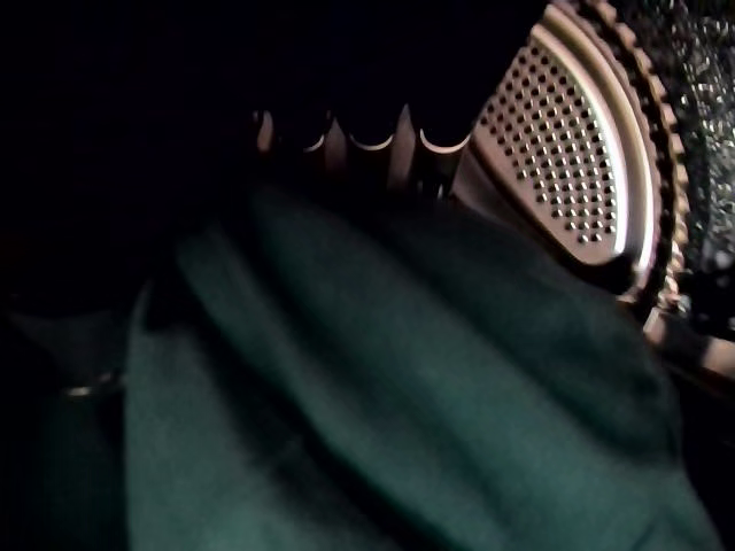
Question: So how far away from us is the point at <674, 364> in this picture? Roughly is fine. Tell me briefly.
Answer: That's 12 cm.

Question: From where this photo was taken, how far away is the point at <54, 355>? Roughly is fine. Tell me briefly.
Answer: The point at <54, 355> sits about 12 cm away.

Question: Give the 3D distance separating the point at <674, 364> and the point at <54, 355>. Roughly is fine. Tell me briefly.
Answer: That's roughly 21 cm.

